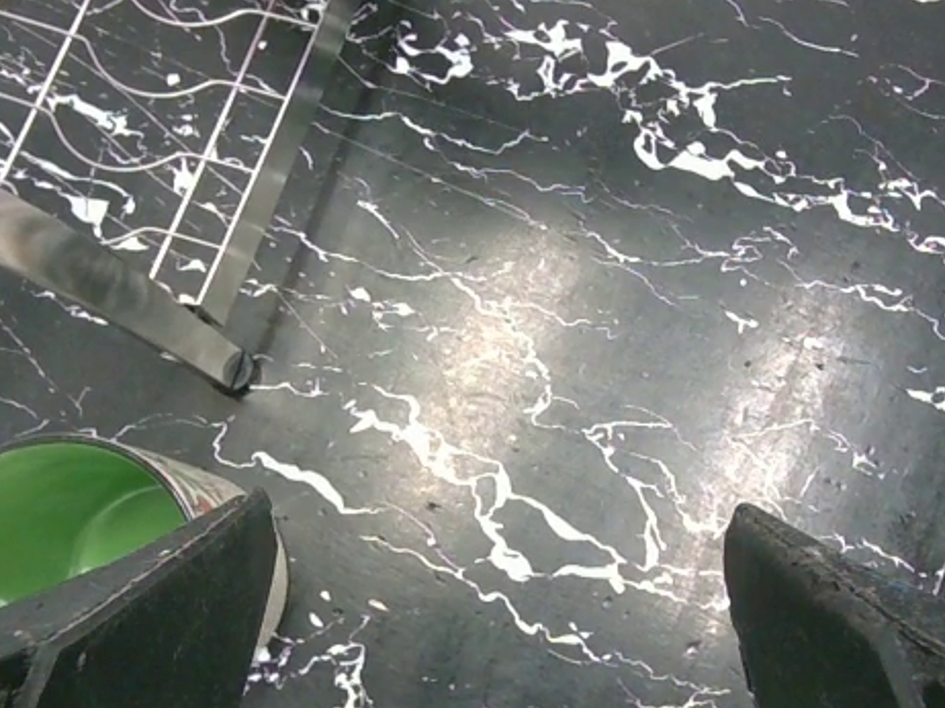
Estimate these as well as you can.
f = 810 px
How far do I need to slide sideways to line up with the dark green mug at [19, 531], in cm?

18.6 to the left

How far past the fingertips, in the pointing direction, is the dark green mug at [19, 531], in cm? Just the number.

8.3

